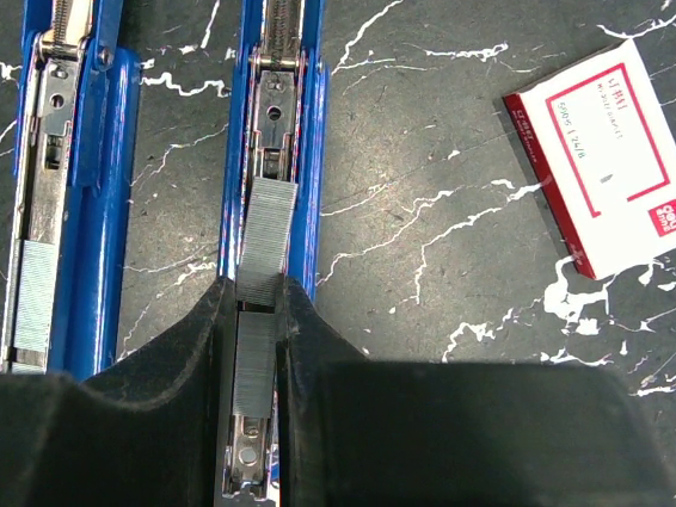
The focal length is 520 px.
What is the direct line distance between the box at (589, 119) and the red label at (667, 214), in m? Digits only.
0.041
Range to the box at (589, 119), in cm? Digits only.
16.3
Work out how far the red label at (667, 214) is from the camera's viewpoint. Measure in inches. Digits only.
6.6
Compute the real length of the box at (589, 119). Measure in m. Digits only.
0.068
